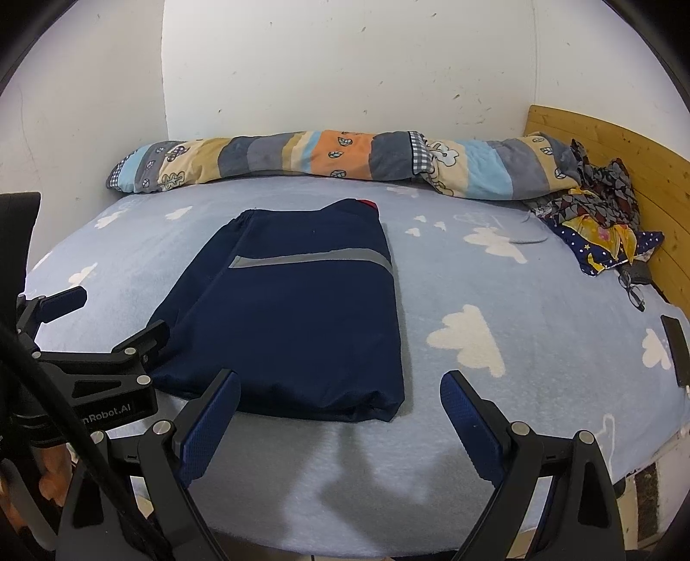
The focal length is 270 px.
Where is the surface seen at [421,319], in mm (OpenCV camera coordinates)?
(89, 24, 283)

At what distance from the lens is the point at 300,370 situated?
0.196 metres

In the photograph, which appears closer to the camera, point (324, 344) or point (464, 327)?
point (324, 344)

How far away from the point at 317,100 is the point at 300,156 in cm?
58.0

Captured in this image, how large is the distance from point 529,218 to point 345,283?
2.015ft

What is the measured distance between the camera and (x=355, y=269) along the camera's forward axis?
0.277 m

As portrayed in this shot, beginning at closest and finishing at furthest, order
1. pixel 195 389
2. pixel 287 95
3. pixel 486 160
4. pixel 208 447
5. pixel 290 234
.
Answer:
pixel 208 447 → pixel 195 389 → pixel 290 234 → pixel 486 160 → pixel 287 95

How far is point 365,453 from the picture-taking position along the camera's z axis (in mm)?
176

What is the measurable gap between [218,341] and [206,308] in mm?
51

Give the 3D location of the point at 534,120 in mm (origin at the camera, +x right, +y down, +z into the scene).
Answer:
(930, -853, 793)

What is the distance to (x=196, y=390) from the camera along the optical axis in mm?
188

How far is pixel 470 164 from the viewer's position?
600mm

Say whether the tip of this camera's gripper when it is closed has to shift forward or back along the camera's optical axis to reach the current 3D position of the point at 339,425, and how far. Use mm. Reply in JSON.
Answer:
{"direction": "forward", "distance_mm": 66}

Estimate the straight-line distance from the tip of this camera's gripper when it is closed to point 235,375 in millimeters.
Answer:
53

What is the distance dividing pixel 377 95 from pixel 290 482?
51.69 inches

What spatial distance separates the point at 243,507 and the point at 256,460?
4.2 cm

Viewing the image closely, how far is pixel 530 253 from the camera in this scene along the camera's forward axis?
40.7cm

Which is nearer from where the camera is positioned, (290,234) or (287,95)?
(290,234)

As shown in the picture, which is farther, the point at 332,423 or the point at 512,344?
the point at 512,344

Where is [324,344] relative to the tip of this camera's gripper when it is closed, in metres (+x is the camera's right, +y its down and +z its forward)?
(-0.015, 0.001, 0.084)

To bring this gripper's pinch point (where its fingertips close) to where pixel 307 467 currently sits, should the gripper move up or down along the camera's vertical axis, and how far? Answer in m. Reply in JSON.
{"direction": "down", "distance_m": 0.090}

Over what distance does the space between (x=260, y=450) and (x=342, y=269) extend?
0.192 meters

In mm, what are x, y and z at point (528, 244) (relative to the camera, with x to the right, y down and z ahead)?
(388, -111, 439)

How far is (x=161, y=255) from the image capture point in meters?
0.395

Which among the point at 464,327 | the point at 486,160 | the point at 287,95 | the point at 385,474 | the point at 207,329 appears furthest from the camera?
the point at 287,95

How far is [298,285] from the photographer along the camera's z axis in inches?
10.46

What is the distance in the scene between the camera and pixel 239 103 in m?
0.965
